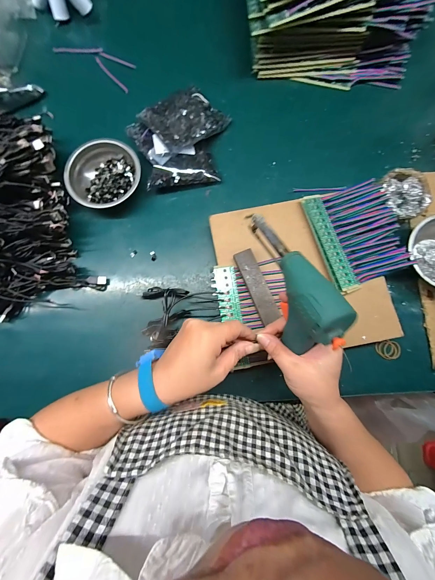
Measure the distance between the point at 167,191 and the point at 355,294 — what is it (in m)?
0.378

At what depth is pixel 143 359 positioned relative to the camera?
0.287 metres

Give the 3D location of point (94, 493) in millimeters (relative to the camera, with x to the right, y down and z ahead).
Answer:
(-104, 171, 201)

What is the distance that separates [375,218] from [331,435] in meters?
0.329

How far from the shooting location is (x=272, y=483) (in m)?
0.233

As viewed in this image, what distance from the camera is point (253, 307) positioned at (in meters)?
0.380

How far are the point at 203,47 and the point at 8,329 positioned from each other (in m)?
0.665

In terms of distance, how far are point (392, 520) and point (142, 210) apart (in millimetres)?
527

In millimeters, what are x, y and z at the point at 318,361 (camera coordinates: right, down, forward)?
(111, 78, 261)

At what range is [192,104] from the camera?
445 millimetres

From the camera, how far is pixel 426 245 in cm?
42.3

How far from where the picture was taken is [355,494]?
9.14 inches

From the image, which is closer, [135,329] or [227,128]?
[135,329]

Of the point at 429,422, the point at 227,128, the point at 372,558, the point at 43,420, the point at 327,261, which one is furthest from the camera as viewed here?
the point at 429,422

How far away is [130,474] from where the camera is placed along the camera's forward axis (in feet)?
0.727

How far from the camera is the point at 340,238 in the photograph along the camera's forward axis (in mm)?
389

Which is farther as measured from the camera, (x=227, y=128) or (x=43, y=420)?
(x=227, y=128)

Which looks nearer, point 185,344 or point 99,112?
point 185,344

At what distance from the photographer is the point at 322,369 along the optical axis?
0.850 feet

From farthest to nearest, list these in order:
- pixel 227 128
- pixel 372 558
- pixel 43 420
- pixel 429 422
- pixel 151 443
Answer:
1. pixel 429 422
2. pixel 227 128
3. pixel 43 420
4. pixel 151 443
5. pixel 372 558

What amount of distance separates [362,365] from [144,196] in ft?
1.610

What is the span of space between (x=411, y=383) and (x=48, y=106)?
0.877m

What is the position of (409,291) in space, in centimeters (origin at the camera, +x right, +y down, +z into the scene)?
(33.8, 0.2, 42.0)
